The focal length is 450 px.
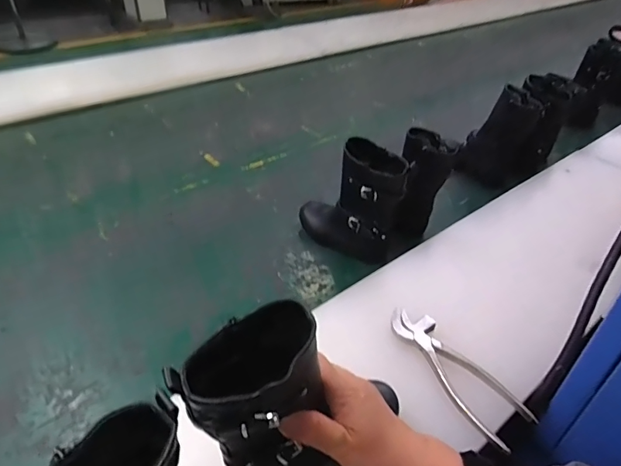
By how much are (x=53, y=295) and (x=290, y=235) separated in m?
0.364

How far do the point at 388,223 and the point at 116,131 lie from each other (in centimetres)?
72.5

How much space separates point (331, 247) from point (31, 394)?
1.461ft

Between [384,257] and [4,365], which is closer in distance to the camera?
[4,365]

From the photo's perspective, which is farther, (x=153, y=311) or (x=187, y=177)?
(x=187, y=177)

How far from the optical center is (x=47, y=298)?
649 millimetres

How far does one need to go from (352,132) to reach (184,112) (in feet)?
1.412

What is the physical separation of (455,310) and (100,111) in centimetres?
97.6

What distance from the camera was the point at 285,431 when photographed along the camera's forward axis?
0.352m

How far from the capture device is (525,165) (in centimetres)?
96.6

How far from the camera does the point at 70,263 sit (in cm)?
70.2

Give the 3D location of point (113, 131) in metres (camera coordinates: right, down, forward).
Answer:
(-0.459, -0.237, 1.070)

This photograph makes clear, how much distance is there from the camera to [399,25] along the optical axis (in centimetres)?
173.5

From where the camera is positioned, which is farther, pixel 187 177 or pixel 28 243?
pixel 187 177

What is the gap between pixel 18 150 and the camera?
0.990m

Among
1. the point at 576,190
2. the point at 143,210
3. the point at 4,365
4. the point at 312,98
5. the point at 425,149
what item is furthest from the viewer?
the point at 312,98

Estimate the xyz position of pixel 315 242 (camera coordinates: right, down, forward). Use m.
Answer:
(0.008, 0.016, 0.767)

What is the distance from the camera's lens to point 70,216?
2.603ft

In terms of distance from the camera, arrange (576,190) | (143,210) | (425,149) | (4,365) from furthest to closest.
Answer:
(576,190)
(143,210)
(425,149)
(4,365)

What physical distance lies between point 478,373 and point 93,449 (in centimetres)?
39.9

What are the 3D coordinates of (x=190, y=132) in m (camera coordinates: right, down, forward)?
(-0.282, -0.237, 1.078)

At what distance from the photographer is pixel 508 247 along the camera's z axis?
0.875 m

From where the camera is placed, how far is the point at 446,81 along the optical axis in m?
1.706
